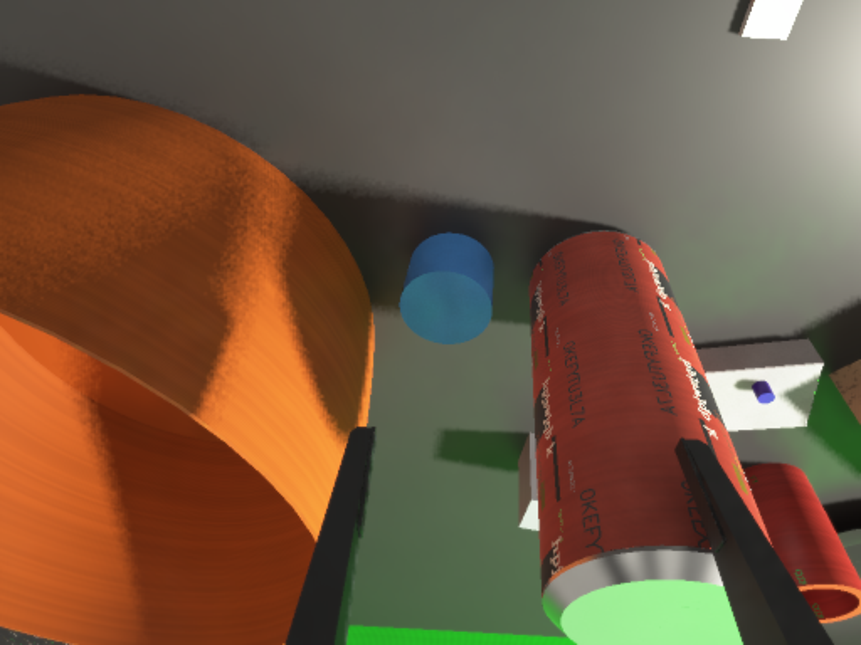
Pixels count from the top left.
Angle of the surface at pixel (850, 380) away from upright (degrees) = 0
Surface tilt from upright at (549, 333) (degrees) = 0
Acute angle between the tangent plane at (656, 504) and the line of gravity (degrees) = 0
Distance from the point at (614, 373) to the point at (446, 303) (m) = 0.08
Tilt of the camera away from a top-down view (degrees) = 40
